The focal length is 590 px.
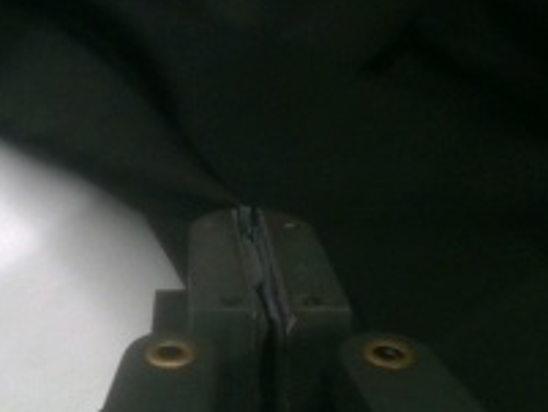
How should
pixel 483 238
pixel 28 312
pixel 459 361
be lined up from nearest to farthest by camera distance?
pixel 28 312, pixel 459 361, pixel 483 238

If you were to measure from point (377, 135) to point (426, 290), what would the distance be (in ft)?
0.150

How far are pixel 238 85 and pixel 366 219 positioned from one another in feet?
0.166

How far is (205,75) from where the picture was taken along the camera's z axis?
0.161m

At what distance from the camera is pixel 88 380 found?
0.118 m

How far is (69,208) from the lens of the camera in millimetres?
134

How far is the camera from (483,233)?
18.1 centimetres

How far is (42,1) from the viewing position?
0.491ft

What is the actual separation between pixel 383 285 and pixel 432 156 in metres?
0.044

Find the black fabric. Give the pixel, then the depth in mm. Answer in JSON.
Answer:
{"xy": [432, 75], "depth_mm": 198}

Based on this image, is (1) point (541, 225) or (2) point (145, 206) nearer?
(2) point (145, 206)

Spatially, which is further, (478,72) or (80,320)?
(478,72)

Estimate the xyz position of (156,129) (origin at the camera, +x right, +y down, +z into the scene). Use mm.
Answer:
(-29, -19, 146)

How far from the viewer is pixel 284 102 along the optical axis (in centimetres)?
16.9

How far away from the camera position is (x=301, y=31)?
181mm

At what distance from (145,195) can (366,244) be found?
0.207 feet

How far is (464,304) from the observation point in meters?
0.169

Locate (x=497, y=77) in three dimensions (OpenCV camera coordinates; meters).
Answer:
(0.070, -0.041, 0.202)
